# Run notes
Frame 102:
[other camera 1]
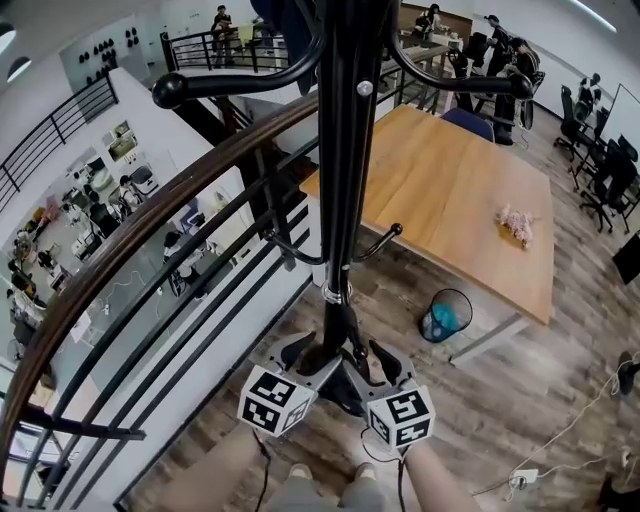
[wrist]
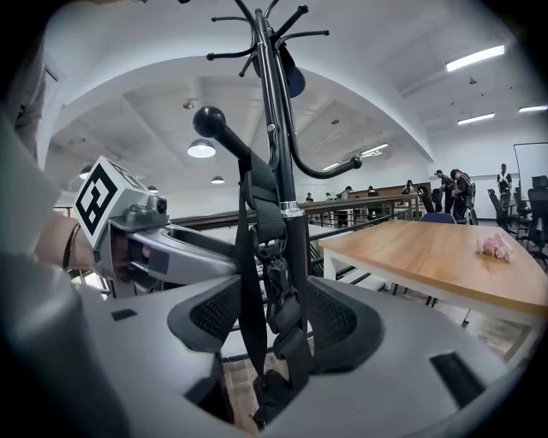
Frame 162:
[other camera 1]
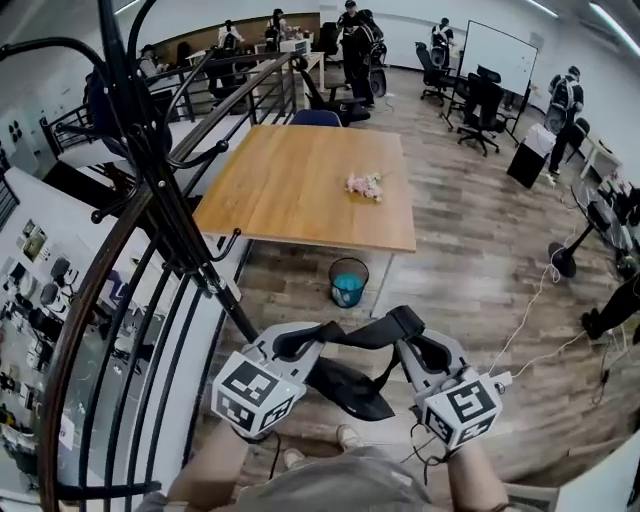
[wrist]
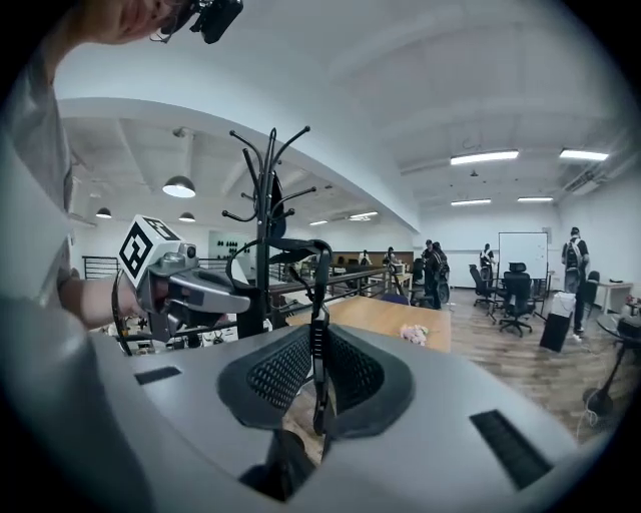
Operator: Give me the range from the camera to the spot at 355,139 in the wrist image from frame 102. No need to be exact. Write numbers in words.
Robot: three hundred ninety-two centimetres
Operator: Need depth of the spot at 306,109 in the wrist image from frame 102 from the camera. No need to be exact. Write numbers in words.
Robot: two hundred seventy-two centimetres
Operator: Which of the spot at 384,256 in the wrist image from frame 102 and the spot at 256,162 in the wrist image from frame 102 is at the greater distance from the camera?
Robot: the spot at 384,256 in the wrist image from frame 102
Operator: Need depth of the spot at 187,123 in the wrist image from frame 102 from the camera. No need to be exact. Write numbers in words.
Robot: two hundred fifty-three centimetres
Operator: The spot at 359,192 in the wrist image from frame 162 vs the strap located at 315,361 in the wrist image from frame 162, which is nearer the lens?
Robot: the strap located at 315,361 in the wrist image from frame 162
